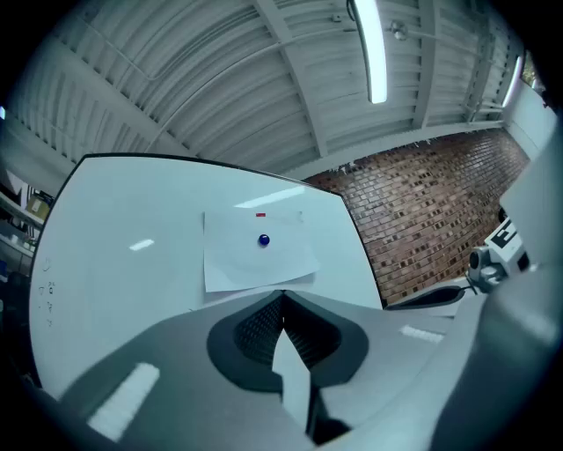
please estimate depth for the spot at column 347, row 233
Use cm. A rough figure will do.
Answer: 53 cm
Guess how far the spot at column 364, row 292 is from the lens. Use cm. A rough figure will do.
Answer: 41 cm
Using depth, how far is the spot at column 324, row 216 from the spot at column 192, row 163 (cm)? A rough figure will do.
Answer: 49 cm
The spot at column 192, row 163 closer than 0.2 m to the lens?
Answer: no
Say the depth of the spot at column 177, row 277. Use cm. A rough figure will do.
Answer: 20 cm
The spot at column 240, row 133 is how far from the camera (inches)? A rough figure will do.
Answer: 52 in
